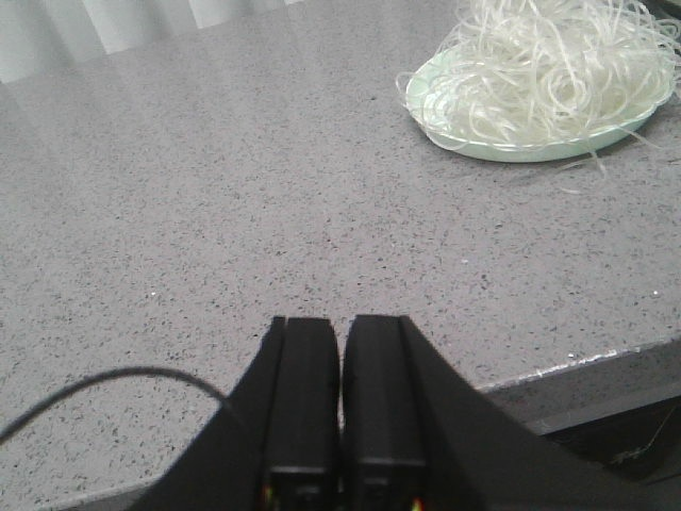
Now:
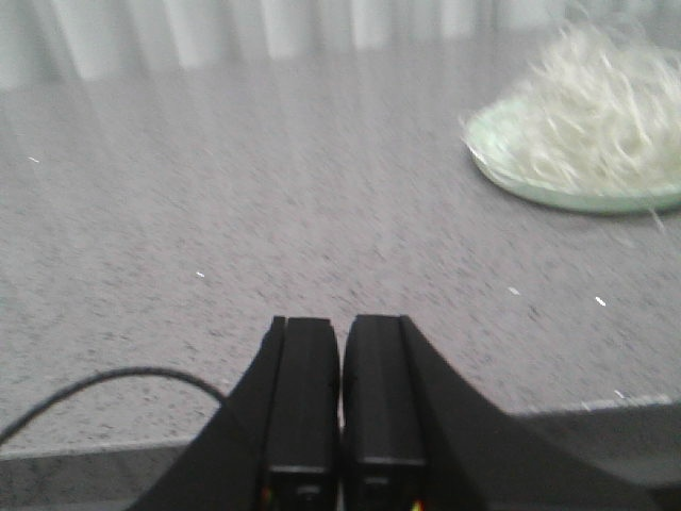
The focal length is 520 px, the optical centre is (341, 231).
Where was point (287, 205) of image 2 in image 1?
[234, 200]
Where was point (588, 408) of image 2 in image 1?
[544, 375]
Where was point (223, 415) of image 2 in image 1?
on the gripper
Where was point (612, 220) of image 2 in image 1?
[555, 168]
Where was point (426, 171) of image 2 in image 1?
[369, 140]
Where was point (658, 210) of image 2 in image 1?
[598, 151]
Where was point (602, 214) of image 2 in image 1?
[545, 162]
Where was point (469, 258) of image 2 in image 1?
[419, 231]
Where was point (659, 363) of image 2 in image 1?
[607, 317]
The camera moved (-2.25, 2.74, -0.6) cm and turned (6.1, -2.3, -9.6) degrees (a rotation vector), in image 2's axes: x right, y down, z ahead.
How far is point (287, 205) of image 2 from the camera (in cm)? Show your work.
Same point in image 1: (234, 200)
Lens distortion: small
Without the rotation = (234, 200) rotated by (-6.1, 2.3, 9.6) degrees = (258, 240)
Parallax in y = 240 - 205 = 35 px
Pixels from centre = 240 - 231 = 9 px
Depth = (focal length * move down - pixels from centre * move ahead) / parallax = (520 * 2.74 - 9 * (-0.6)) / 35 = (1424.8 - (-5.4)) / 35 = 1430.2 / 35 = 40.9 cm
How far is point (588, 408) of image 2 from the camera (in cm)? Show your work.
Same point in image 1: (544, 375)
Lens distortion: small
Without the rotation = (544, 375) rotated by (-6.1, 2.3, 9.6) degrees = (544, 475)
Parallax in y = 475 - 408 = 67 px
Pixels from centre = 475 - 231 = 244 px
Depth = (focal length * move down - pixels from centre * move ahead) / parallax = (520 * 2.74 - 244 * (-0.6)) / 67 = (1424.8 - (-146.4)) / 67 = 1571.2 / 67 = 23.5 cm
